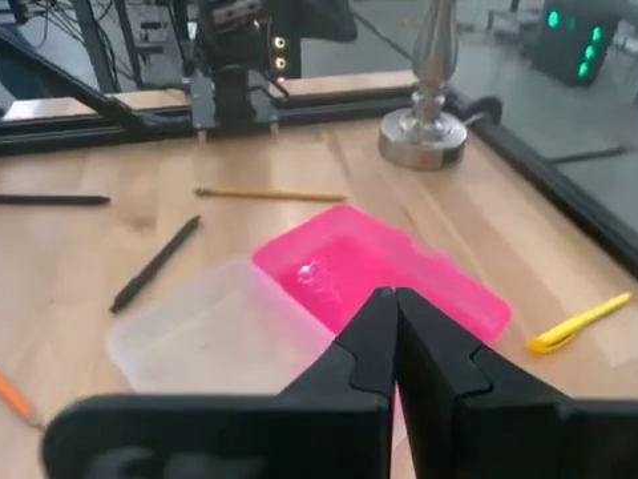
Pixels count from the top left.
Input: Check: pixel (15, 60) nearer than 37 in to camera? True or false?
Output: true
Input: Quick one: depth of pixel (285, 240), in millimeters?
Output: 442
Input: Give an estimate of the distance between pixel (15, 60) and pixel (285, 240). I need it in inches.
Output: 16.1
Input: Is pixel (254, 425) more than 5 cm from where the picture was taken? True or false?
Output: false
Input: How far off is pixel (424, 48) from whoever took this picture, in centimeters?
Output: 53.4
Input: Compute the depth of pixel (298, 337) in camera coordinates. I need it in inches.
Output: 14.7
